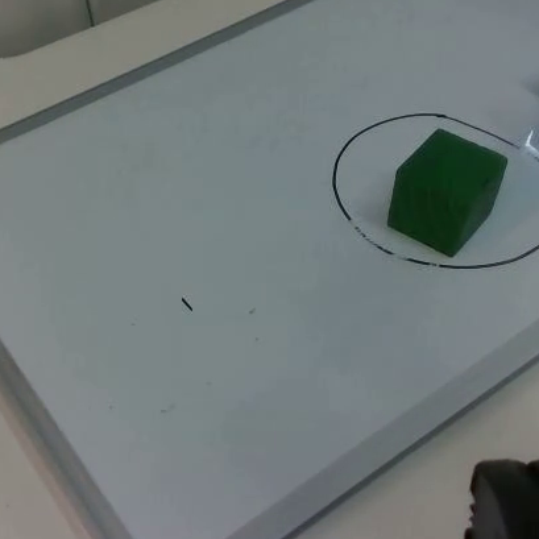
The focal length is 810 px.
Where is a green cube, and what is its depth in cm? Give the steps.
Position in the image: (447, 185)
Endpoints: (419, 241), (469, 141)
Span in the image = √((469 - 419)² + (241 - 141)²) = 112 px
True span ≈ 6.8 cm
Distance = focal length · true span / span in the image = 810 · 6.8 / 112 = 49.2 cm
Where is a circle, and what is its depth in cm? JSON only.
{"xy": [533, 210], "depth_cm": 53.6}
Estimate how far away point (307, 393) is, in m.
0.46
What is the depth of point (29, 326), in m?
0.50
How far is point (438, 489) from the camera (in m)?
0.41
